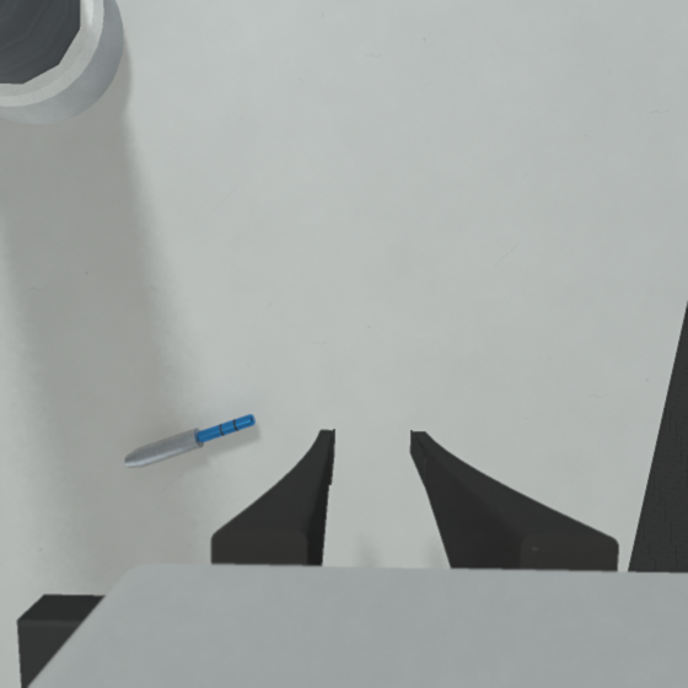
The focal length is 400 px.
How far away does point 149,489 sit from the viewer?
0.21 m

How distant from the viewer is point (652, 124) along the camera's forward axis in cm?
20.7

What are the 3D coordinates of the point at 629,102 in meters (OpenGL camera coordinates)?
(0.148, 0.125, -0.207)

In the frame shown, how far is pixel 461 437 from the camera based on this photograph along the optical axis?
213mm

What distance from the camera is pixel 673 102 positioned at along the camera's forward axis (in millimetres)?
207

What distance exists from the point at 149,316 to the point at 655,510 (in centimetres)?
107.0

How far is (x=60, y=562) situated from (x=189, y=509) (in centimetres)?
7.5

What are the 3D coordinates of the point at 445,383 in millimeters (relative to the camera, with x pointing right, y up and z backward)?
(54, -21, -212)

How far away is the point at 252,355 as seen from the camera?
211mm

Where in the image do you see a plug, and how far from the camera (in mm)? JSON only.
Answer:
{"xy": [183, 442], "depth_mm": 202}

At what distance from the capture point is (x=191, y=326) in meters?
0.21

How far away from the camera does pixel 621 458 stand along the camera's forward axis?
0.21 metres

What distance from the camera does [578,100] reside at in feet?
0.68

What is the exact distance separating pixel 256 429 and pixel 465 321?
124 mm

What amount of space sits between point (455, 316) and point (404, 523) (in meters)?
0.11
